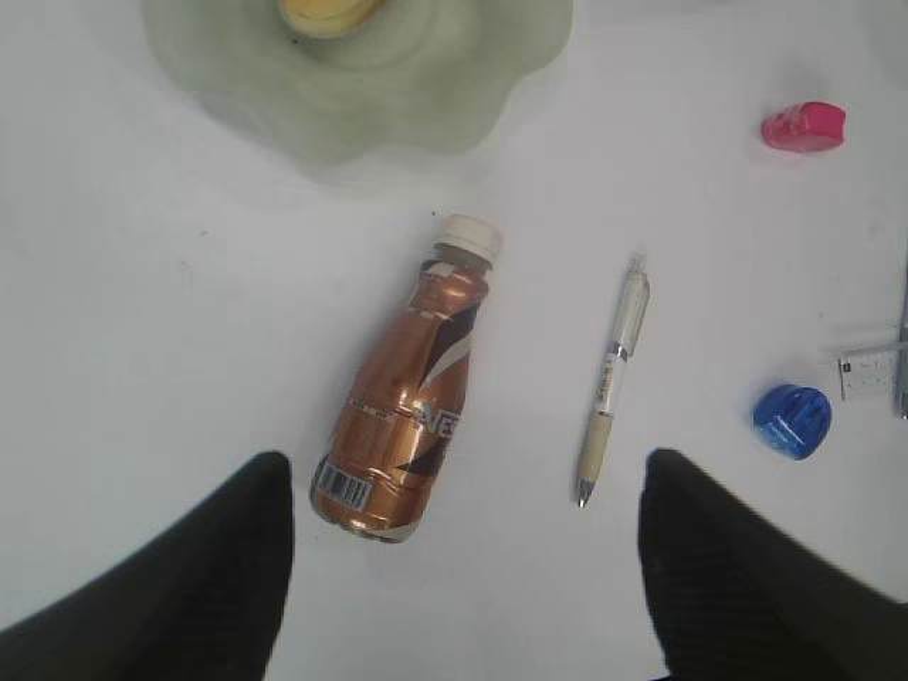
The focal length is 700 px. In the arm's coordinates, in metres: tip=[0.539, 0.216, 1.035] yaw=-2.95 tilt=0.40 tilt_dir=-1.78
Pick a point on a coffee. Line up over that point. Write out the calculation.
Coffee: pixel (409, 412)
Going straight down, the gripper lands at: (387, 384)
Error right in the picture ≈ 0.011 m
Error up in the picture ≈ -0.012 m
Picture right, in the arm's axes = (cos(yaw), sin(yaw)) = (cos(-2.95), sin(-2.95)) = (-0.982, -0.190)
Picture up, in the arm's axes = (-sin(yaw), cos(yaw)) = (0.190, -0.982)
Move = error right × picture right + error up × picture up = 0.011 × (-0.982, -0.190) + (-0.012) × (0.190, -0.982) = (-0.013, 0.010) m
Target = tip + move = (0.539, 0.216) + (-0.013, 0.010) = (0.526, 0.226) m
Distance to move = √((-0.013)² + 0.010²) = 0.016 m
Lined up before moving (within 0.02 m)? 0.016 < 0.02, so yes
